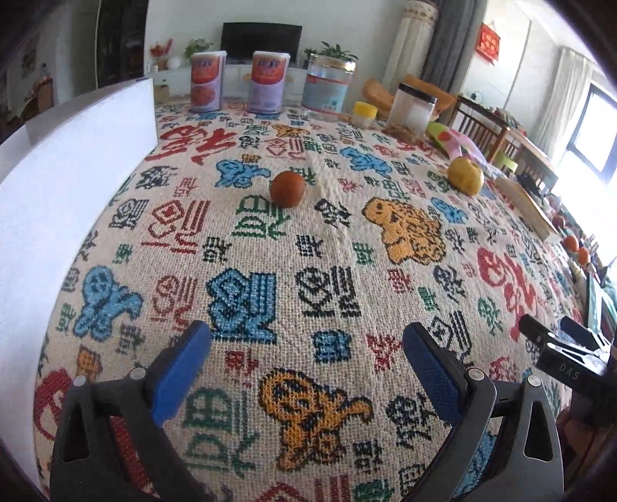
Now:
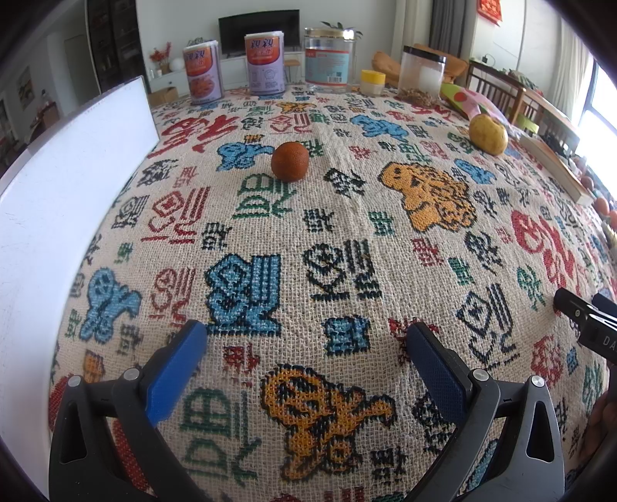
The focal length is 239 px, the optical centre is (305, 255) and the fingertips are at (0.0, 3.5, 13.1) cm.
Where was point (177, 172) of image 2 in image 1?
[177, 180]
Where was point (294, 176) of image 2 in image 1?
[290, 203]
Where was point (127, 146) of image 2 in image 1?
[131, 146]
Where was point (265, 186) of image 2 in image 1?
[262, 208]
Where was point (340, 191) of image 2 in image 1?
[329, 221]
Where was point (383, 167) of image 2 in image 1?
[367, 201]
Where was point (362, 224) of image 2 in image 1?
[347, 253]
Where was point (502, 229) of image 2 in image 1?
[467, 265]
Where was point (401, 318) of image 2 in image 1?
[377, 335]
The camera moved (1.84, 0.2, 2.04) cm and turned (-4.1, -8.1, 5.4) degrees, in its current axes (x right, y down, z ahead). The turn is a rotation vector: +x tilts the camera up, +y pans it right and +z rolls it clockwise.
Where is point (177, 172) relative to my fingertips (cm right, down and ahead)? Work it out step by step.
Same point in image 1: (177, 180)
Lens distortion: noticeable, but triangulation still works here
With the camera's turn undone = (177, 180) rotated by (4.1, 8.1, -5.4) degrees = (209, 177)
Disparity in x = 209 - 177 = 32 px
Pixels from centre = 209 - 305 = -96 px
Depth = (focal length * move right - pixels from centre * move ahead) / disparity = (239 * 1.84 - (-96) * 2.04) / 32 = (439.76 - (-195.84)) / 32 = 635.6 / 32 = 19.9 cm
Right of the camera: about -12.5 cm
Down from the camera: about -8.2 cm
Offset = (right, down, depth) - fingertips = (-12.5, -8.2, 19.9) - (0.0, 3.5, 13.1) = (-12.5, -11.7, 6.8) cm
Would closing now pinch that exact spot? no
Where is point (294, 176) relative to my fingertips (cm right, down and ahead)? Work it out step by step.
Same point in image 1: (290, 203)
Lens distortion: small
With the camera's turn undone = (290, 203) rotated by (4.1, 8.1, -5.4) degrees = (318, 185)
Disparity in x = 318 - 294 = 24 px
Pixels from centre = 318 - 305 = 13 px
Depth = (focal length * move right - pixels from centre * move ahead) / disparity = (239 * 1.84 - 13 * 2.04) / 24 = (439.76 - 26.52) / 24 = 413.24 / 24 = 17.2 cm
Right of the camera: about -0.8 cm
Down from the camera: about -6.0 cm
Offset = (right, down, depth) - fingertips = (-0.8, -6.0, 17.2) - (0.0, 3.5, 13.1) = (-0.8, -9.5, 4.1) cm
Would closing now pinch that exact spot? no
